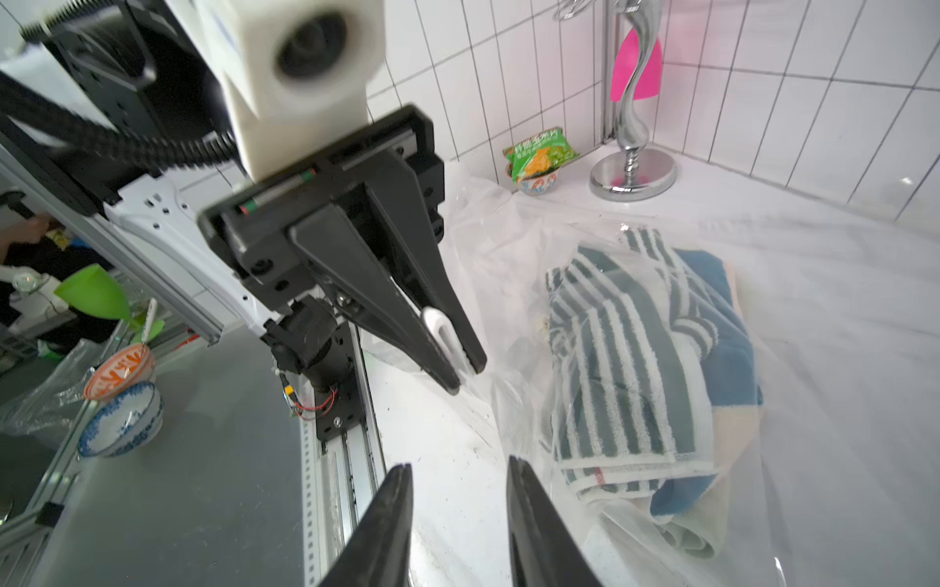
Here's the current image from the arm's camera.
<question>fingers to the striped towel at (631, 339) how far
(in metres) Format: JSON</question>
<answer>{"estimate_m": 0.245}</answer>
